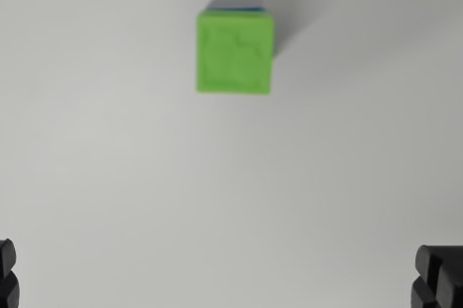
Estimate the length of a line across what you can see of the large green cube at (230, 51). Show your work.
Actual span ≈ 5.3 cm
Endpoints: (197, 51), (273, 51)
Span in the image = 273 - 197 = 76 px
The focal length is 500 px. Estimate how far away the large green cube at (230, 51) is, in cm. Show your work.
Distance from the camera = focal length · actual span / span in the image = 500 · 5.3 / 76 = 34.9 cm
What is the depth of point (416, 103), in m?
0.47
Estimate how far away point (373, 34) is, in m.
0.45
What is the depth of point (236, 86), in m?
0.36
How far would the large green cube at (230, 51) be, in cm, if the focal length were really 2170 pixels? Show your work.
Distance from the camera = focal length · actual span / span in the image = 2170 · 5.3 / 76 = 151.3 cm
